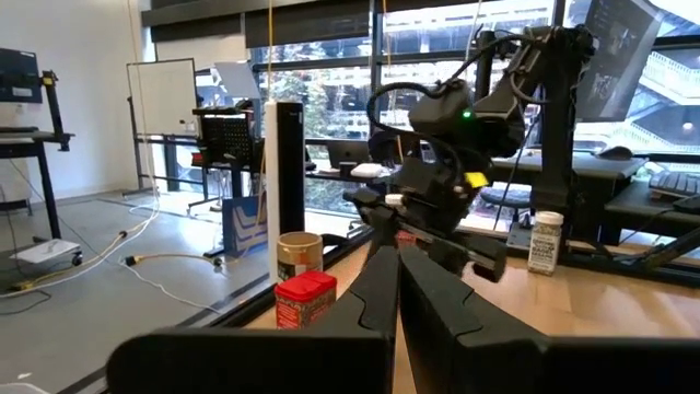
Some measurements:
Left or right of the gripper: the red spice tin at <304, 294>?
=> Left, I think.
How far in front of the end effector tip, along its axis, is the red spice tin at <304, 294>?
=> The red spice tin at <304, 294> is 8.9 in ahead.
